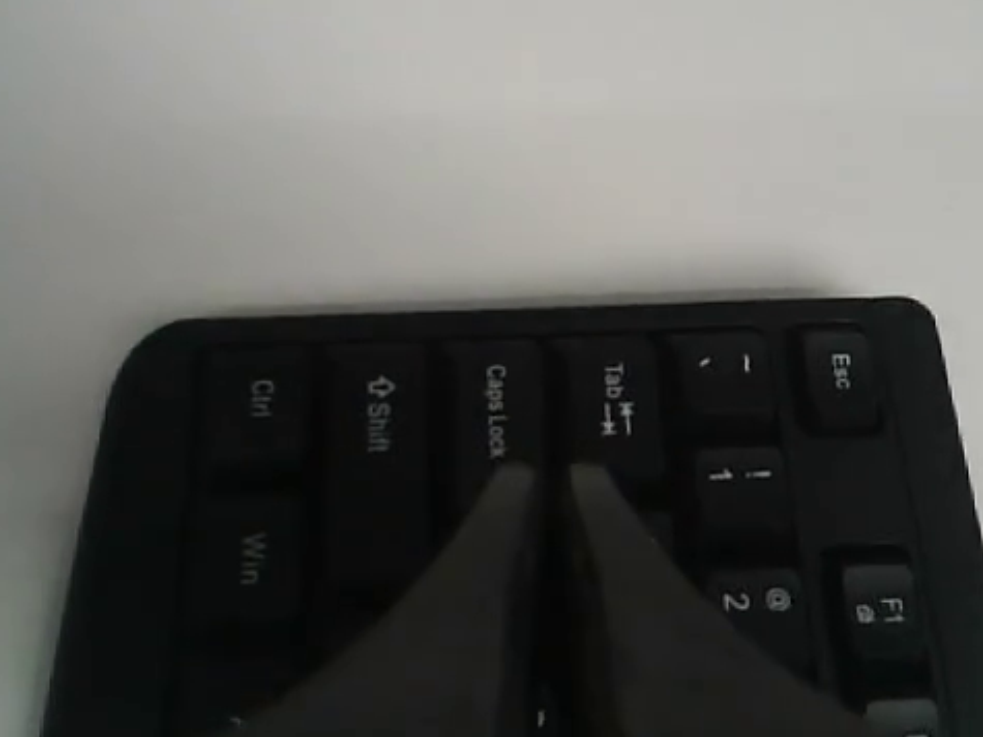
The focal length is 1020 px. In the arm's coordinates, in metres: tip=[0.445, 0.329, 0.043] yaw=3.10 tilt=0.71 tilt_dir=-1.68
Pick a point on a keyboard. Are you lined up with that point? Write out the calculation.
Keyboard: pixel (292, 462)
Where the gripper would land, going straight down: (519, 618)
Offset right in the picture ~ -0.037 m
Offset up in the picture ~ 0.021 m
Picture right, in the arm's axes = (cos(yaw), sin(yaw)) = (cos(3.10), sin(3.10)) = (-0.999, 0.042)
Picture up, in the arm's axes = (-sin(yaw), cos(yaw)) = (-0.042, -0.999)
Move = offset right * picture right + offset up * picture up = -0.037 * (-0.999, 0.042) + 0.021 * (-0.042, -0.999) = (0.036, -0.023) m
Goal = tip + move = (0.445, 0.329) + (0.036, -0.023) = (0.481, 0.306) m
Distance to move = sqrt(0.036**2 + (-0.023)**2) = 0.043 m
Lined up (within 0.02 m)? 0.043 >= 0.02, so no
